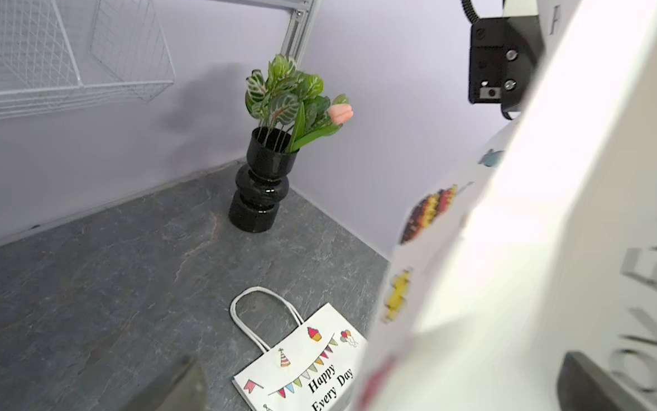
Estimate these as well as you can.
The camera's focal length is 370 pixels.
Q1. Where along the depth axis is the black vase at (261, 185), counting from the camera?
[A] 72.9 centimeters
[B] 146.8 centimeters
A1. [A]

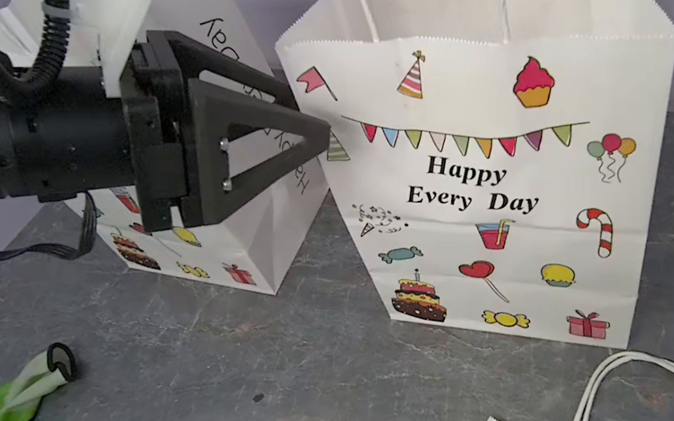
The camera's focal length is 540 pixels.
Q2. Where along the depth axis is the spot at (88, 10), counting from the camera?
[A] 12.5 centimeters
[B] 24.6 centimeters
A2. [B]

